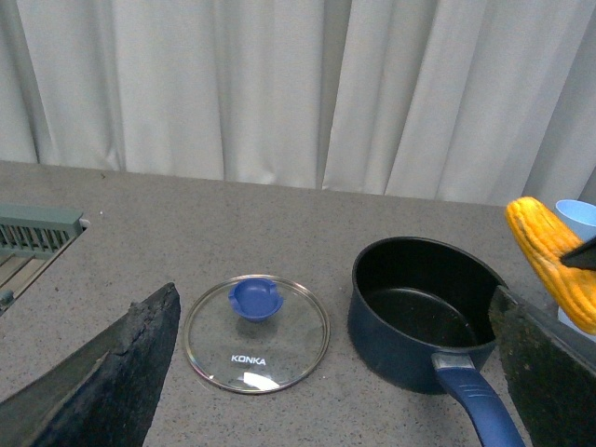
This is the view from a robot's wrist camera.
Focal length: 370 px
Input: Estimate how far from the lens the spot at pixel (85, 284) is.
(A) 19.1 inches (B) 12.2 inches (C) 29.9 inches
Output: A
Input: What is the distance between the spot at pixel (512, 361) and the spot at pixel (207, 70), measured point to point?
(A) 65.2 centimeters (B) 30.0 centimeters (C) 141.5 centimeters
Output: A
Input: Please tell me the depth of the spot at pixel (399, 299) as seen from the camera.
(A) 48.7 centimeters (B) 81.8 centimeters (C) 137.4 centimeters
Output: A
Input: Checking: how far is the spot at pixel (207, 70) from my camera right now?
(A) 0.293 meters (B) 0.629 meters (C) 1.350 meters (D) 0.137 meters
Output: B
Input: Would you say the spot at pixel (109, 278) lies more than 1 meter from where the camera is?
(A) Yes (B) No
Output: B
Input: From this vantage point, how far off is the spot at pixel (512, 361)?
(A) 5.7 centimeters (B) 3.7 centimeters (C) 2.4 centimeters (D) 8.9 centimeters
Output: D
